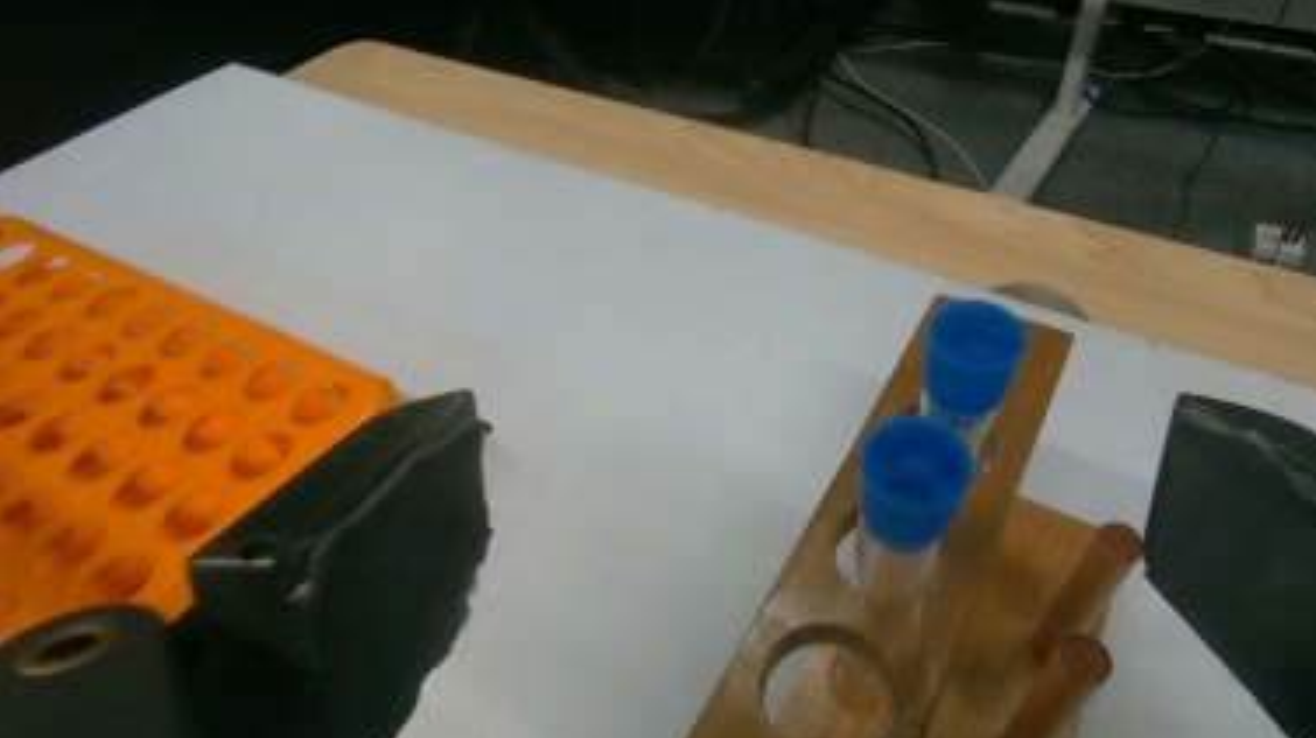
Input: To group a napkin with the blue cap at pixel (915, 452), which side of the photo, right or left, should it be placed on?
Output: right
Input: Nudging the blue cap at pixel (915, 452) so it sits nearer the image's vertical centre line means moving it which way, left or right?
Output: left
